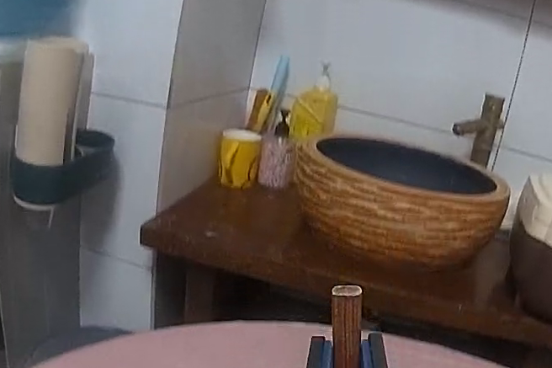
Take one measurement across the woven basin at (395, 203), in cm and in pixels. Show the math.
Physical span ≈ 34.2 cm
Opposite edges: (296, 179), (498, 228)
Span in the image = √((498 - 296)² + (228 - 179)²) = 208 px
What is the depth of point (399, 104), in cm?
112.6
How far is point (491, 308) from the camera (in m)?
0.76
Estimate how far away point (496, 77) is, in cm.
108.1
